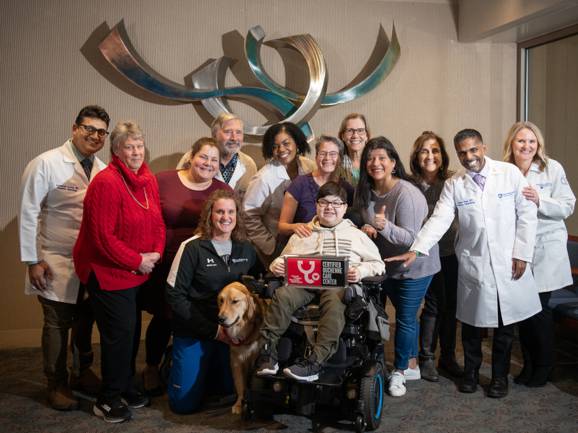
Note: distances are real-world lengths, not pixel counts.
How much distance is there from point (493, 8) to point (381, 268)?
289cm

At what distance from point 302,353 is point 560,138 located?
332 cm

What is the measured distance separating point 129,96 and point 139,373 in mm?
2256

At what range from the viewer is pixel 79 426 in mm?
2533

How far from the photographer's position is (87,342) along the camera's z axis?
302cm

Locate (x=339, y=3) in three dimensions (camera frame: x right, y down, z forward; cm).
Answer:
(46, -195, 415)

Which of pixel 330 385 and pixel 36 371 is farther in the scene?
pixel 36 371

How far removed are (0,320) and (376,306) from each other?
10.4ft

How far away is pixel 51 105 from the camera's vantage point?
375 cm

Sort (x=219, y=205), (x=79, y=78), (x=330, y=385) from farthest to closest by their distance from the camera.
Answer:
(x=79, y=78), (x=219, y=205), (x=330, y=385)

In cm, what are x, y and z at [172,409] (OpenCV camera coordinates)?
(-69, 115, 269)

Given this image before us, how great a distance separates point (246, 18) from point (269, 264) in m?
2.21

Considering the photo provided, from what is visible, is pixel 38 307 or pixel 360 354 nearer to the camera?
pixel 360 354

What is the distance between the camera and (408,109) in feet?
14.2

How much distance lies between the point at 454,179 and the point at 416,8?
2.22m

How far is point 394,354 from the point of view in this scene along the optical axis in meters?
3.60

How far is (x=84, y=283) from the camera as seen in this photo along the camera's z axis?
2.54 m

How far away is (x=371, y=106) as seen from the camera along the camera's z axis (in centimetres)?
427

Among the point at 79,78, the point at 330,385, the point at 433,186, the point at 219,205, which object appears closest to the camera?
the point at 330,385

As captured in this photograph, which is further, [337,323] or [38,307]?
[38,307]

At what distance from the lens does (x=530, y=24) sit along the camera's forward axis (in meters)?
3.91

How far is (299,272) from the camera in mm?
2375

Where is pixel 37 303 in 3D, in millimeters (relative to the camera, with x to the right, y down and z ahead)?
(-2137, 742, 3863)
